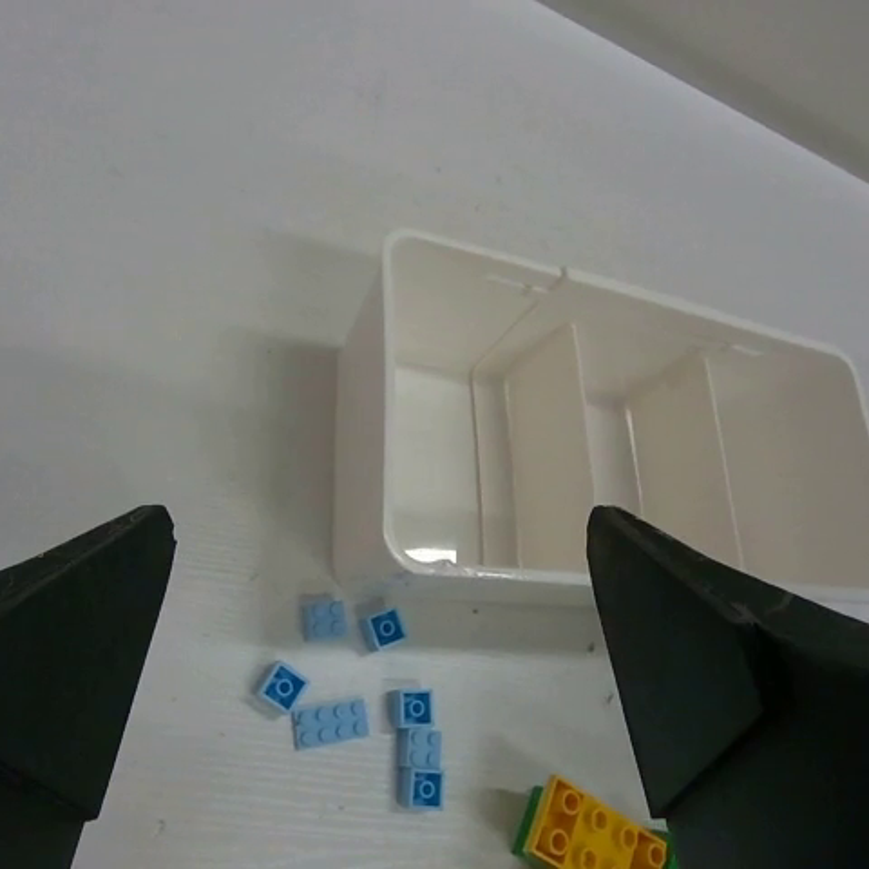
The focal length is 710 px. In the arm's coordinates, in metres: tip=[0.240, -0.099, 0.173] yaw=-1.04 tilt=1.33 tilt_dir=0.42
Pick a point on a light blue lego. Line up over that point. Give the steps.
Light blue lego: at (419, 786)
Spot straight below the gripper: (233, 637)
Error right in the picture ≈ 0.082 m
Error up in the picture ≈ -0.058 m
Picture right, in the arm's axes = (cos(yaw), sin(yaw)) = (cos(-1.04), sin(-1.04)) = (0.506, -0.862)
Picture up, in the arm's axes = (-sin(yaw), cos(yaw)) = (0.862, 0.506)
Move = error right × picture right + error up × picture up = 0.082 × (0.506, -0.862) + (-0.058) × (0.862, 0.506) = (-0.009, -0.100) m
Target = tip + move = (0.240, -0.099) + (-0.009, -0.100) = (0.231, -0.199) m
Distance to move = √((-0.009)² + (-0.100)²) = 0.100 m
Lined up before moving (within 0.02 m)? 0.100 ≥ 0.02, so no
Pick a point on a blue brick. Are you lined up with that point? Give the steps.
Blue brick: at (334, 723)
Spot straight below the gripper: (233, 637)
Error right in the picture ≈ 0.045 m
Error up in the picture ≈ -0.034 m
Picture right, in the arm's axes = (cos(yaw), sin(yaw)) = (cos(-1.04), sin(-1.04)) = (0.506, -0.862)
Picture up, in the arm's axes = (-sin(yaw), cos(yaw)) = (0.862, 0.506)
Move = error right × picture right + error up × picture up = 0.045 × (0.506, -0.862) + (-0.034) × (0.862, 0.506) = (-0.007, -0.056) m
Target = tip + move = (0.240, -0.099) + (-0.007, -0.056) = (0.233, -0.155) m
Distance to move = √((-0.007)² + (-0.056)²) = 0.056 m
Lined up (within 0.02 m)? 0.056 ≥ 0.02, so no
